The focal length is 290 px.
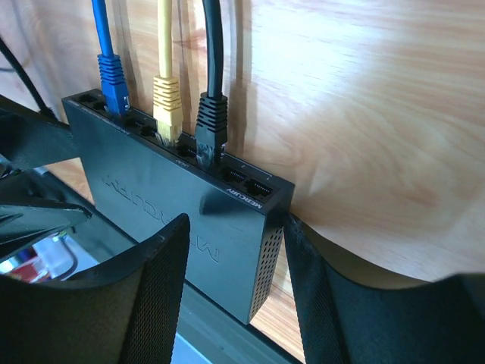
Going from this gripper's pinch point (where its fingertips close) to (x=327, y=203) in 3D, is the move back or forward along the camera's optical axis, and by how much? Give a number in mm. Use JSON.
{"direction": "back", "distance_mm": 20}

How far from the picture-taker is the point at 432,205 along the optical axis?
0.102 meters

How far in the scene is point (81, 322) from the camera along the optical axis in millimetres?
54

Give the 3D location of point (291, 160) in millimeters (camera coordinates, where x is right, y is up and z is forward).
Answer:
(23, 9, 130)

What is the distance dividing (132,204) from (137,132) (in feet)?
0.183

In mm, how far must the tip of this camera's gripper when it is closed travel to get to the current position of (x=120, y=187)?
90

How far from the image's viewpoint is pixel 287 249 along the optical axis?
0.455 feet

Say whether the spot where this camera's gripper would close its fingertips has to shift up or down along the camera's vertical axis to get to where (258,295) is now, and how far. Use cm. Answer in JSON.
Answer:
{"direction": "down", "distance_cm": 4.6}

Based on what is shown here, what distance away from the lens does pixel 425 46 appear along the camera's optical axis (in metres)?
0.082

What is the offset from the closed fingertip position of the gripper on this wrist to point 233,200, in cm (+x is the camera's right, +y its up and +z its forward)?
(-0.2, 1.2, -2.1)

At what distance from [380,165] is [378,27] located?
1.80 inches

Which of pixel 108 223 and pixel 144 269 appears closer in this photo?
pixel 144 269

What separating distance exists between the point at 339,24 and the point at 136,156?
0.387 ft

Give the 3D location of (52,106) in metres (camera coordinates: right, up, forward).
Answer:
(-0.172, 0.067, 0.267)

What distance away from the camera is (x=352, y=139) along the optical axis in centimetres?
10.8

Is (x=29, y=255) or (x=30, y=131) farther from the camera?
(x=29, y=255)

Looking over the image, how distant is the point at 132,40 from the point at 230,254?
124mm

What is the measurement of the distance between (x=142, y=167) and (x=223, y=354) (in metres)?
0.227

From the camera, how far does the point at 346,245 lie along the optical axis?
13.5 centimetres

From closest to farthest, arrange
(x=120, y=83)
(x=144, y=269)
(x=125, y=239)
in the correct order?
(x=144, y=269)
(x=120, y=83)
(x=125, y=239)

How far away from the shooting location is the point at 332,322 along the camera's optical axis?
0.241 ft

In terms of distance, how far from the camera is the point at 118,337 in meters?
0.065

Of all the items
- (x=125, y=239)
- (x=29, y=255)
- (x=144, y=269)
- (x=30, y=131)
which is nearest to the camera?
(x=144, y=269)

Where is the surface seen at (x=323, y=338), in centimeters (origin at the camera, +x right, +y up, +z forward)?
(2.4, -4.4, 8.2)

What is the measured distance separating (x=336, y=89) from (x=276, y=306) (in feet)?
0.497

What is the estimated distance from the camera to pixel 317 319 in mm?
88

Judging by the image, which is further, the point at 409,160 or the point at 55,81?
the point at 55,81
